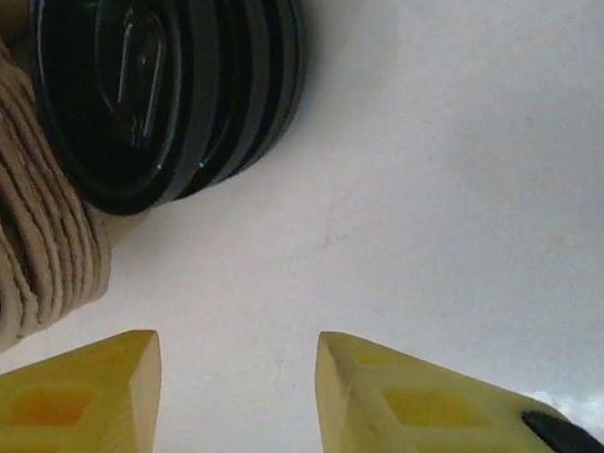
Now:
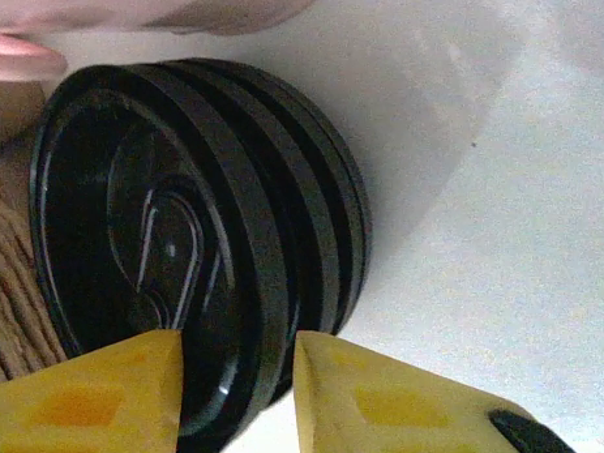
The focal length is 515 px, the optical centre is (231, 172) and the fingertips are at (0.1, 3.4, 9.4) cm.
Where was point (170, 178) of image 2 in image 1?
out of view
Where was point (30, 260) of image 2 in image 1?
[33, 102]
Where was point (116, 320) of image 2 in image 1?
[102, 131]
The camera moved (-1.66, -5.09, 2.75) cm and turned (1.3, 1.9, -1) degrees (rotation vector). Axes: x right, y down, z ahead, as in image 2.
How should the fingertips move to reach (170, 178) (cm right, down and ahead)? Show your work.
In image 1: out of view, so can't triangulate
Estimated depth ≈ 13.1 cm
Right of the camera = (x - centre x) × depth / focal length = (170 - 231) × 13.1 / 515 = -1.6 cm
Down from the camera = (y - centre y) × depth / focal length = (178 - 172) × 13.1 / 515 = 0.2 cm
From the fingertips = (right, down, depth) - fingertips = (-1.6, 0.2, 13.1) - (0.1, 3.4, 9.4) = (-1.7, -3.2, 3.7) cm
Is that point where the fingertips would close? no
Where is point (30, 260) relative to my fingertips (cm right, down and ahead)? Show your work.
In image 1: (33, 102)
Lens distortion: small
Without the rotation = (33, 102) rotated by (-1.3, -1.9, 1) degrees = (15, 109)
Parallax in y = 109 - 260 = -151 px
Pixels from centre = 109 - 172 = -63 px
Depth = (focal length × move down - pixels from centre × move ahead) / parallax = (515 × (-5.09) - (-63) × 2.75) / (-151) = (-2621.35 - (-173.25)) / (-151) = -2448.1 / (-151) = 16.2 cm
Right of the camera = (x - centre x) × depth / focal length = (30 - 231) × 16.2 / 515 = -6.3 cm
Down from the camera = (y - centre y) × depth / focal length = (260 - 172) × 16.2 / 515 = 2.8 cm
From the fingertips = (right, down, depth) - fingertips = (-6.3, 2.8, 16.2) - (0.1, 3.4, 9.4) = (-6.4, -0.6, 6.8) cm
Is that point where the fingertips would close? no
